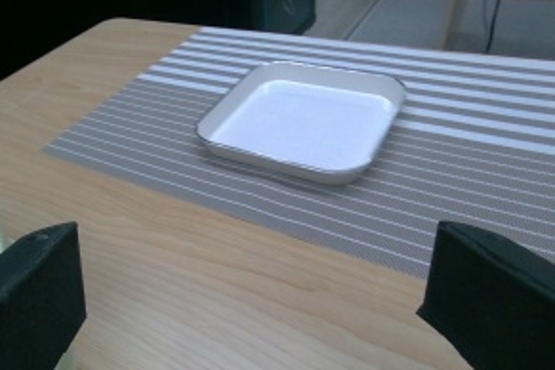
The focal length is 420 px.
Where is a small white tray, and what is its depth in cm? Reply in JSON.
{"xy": [300, 121], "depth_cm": 37.3}
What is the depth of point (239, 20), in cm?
150.3
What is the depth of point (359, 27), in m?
1.97
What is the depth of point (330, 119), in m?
0.37
